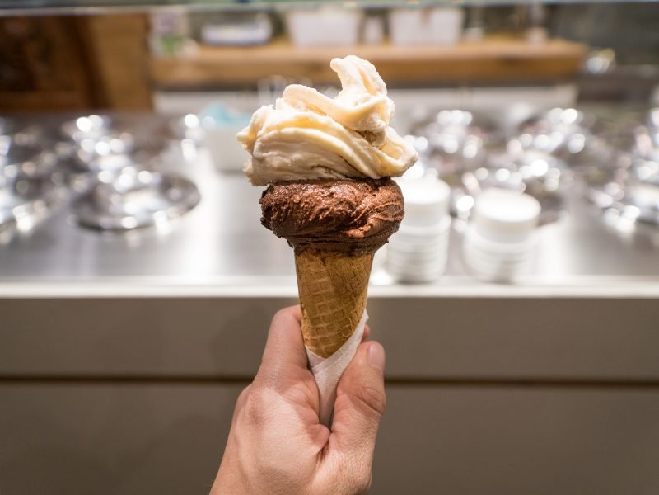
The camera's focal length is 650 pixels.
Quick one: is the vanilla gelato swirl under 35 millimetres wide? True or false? false
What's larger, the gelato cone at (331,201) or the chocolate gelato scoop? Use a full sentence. Taking the gelato cone at (331,201) and the chocolate gelato scoop at their real sizes, the bigger is the gelato cone.
